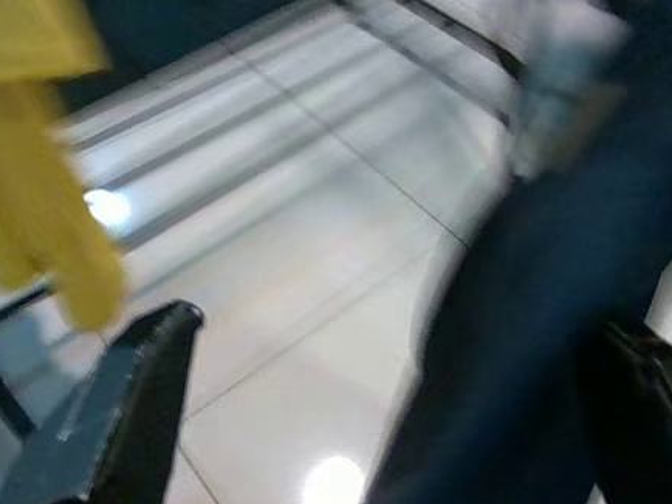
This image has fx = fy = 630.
Query: How far off is the surface at (95, 492) from whoever took this picture?
Result: About 6.7 centimetres
Query: How far off is the surface at (72, 194) from whoever took this picture?
Result: About 58.1 centimetres
Query: How far off is the surface at (84, 214) from whoever took this picture?
Result: About 59.9 centimetres
Query: How far off is the surface at (93, 438) from whoever took this picture?
Result: About 7.3 centimetres
Query: How far off is the surface at (59, 362) from whoever took this picture?
Result: About 86.3 centimetres
Query: How far off is the surface at (251, 224) from whoever took this picture?
Result: About 100.7 centimetres
